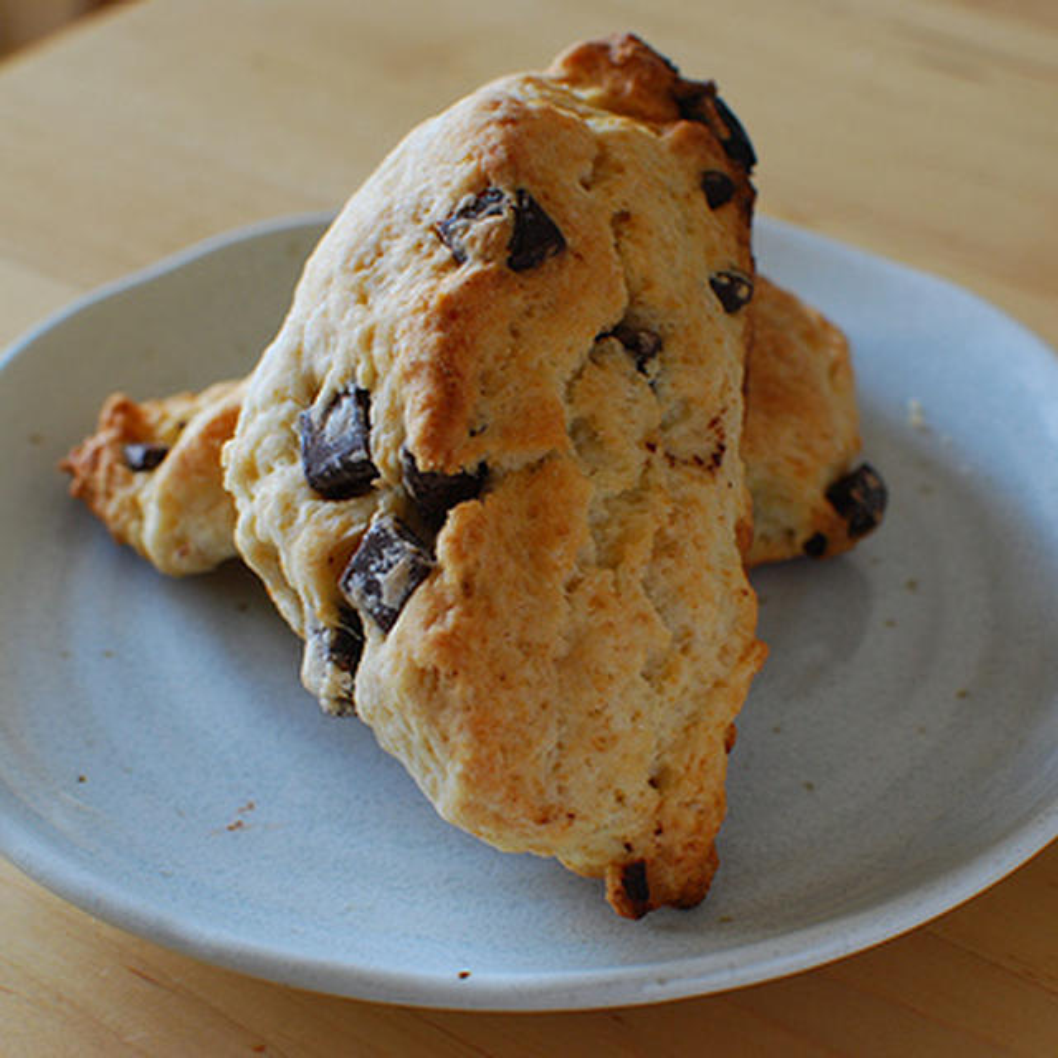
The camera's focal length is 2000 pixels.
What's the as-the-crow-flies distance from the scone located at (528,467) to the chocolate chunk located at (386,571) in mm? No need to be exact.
22
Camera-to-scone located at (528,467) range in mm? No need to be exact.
244
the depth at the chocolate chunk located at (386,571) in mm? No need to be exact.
239
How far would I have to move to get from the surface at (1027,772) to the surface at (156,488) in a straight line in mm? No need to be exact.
135
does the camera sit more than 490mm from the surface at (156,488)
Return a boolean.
False
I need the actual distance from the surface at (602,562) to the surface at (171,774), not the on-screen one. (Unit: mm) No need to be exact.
71
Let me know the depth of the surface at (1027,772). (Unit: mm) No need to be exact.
268
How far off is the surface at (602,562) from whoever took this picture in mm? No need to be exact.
246
